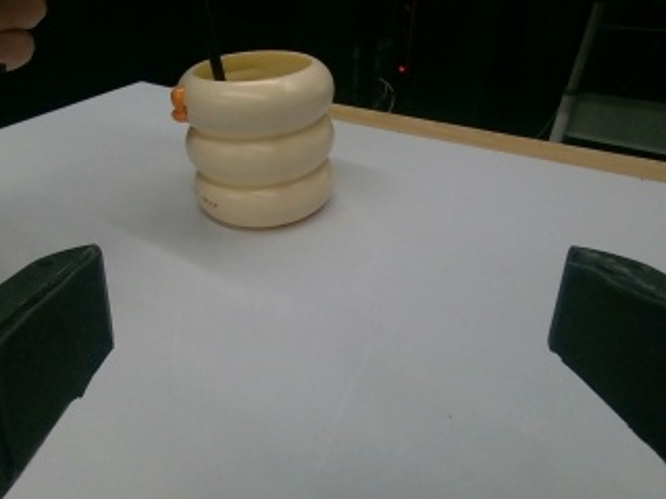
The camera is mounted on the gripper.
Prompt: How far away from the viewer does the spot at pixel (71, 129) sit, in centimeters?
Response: Somewhere near 46.8cm.

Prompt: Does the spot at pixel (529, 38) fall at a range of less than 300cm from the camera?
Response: Yes.

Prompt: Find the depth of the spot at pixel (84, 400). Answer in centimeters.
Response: Looks like 19.4cm.

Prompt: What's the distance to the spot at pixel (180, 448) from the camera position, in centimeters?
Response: It's 17.8cm away.

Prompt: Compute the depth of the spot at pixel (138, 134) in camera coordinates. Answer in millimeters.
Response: It's 456mm away.

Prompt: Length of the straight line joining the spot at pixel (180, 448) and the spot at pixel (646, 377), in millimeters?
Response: roughly 163mm

